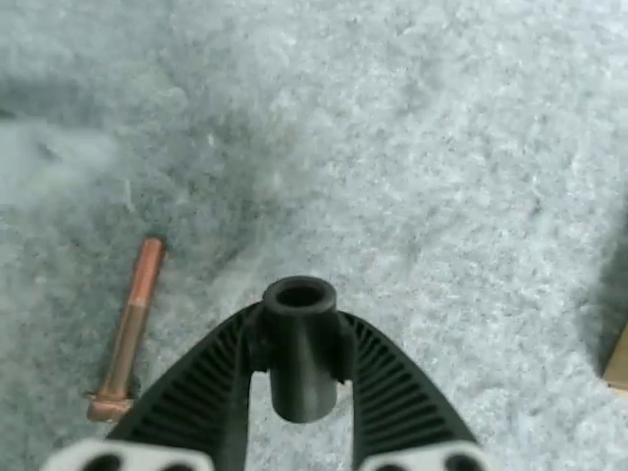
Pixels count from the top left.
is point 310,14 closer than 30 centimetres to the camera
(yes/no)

Yes.

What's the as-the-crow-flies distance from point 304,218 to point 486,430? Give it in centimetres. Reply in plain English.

My estimate is 12.0 centimetres.

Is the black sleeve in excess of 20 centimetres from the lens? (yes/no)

No.

